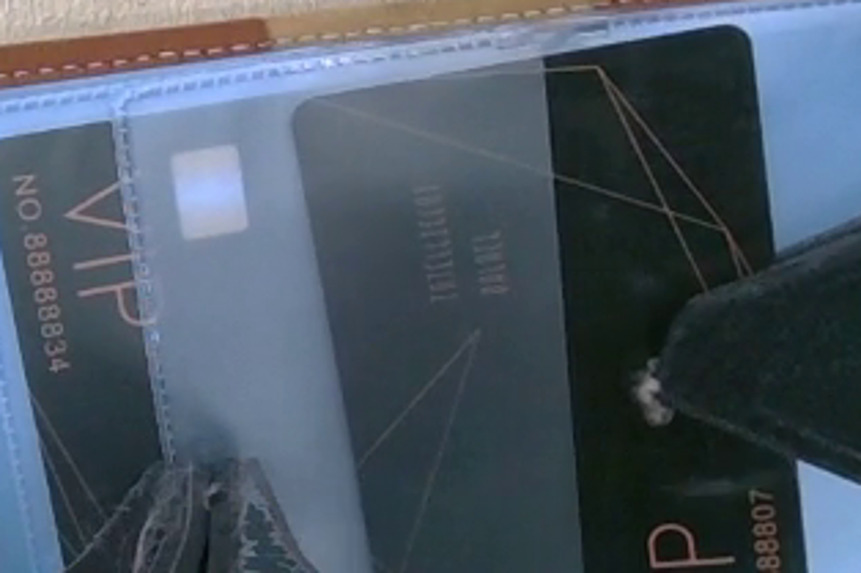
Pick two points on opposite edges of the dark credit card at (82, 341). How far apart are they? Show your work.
Real size ≈ 1.5 cm
Endpoints: (23, 352), (142, 330)
Size in pixels = sqrt((142 - 23)^2 + (352 - 330)^2) = 121 px
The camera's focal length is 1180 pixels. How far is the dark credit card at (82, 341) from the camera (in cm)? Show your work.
Depth = focal length * real size / size in pixels = 1180 * 1.5 / 121 = 14.6 cm
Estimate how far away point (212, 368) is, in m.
0.149
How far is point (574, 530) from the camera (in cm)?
15.8
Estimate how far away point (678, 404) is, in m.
0.142
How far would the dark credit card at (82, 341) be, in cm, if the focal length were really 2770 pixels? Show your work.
Depth = focal length * real size / size in pixels = 2770 * 1.5 / 121 = 34.3 cm
